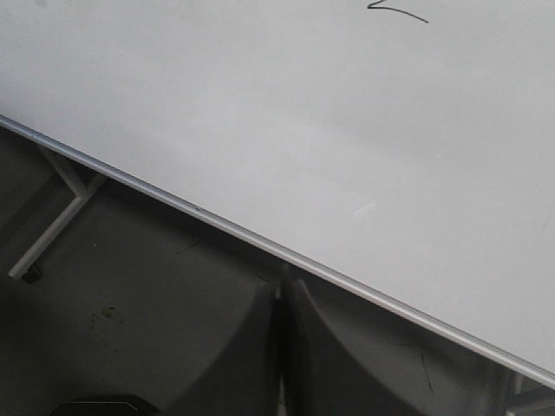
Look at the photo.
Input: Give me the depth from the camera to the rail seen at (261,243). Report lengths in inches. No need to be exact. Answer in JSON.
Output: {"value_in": 21}
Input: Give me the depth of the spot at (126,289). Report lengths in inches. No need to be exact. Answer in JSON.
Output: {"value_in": 50}
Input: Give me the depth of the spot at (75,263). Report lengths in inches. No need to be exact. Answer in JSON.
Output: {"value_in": 51}
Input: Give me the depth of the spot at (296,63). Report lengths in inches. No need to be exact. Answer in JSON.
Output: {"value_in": 17}
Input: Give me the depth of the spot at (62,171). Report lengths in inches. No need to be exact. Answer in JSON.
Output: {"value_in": 47}
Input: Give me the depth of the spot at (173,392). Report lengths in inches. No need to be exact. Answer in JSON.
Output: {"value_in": 44}
